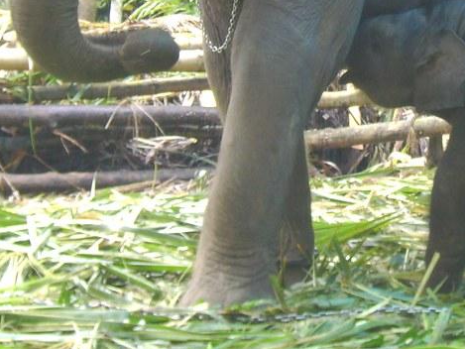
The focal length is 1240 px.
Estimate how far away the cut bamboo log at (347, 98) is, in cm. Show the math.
Opposite edges: (317, 104), (369, 99)
Physical size ~ 29.2 cm
Size in the image = sqrt((369 - 317)**2 + (104 - 99)**2) = 52 px
Distance = focal length * physical size / size in the image = 1240 * 29.2 / 52 = 696.3 cm
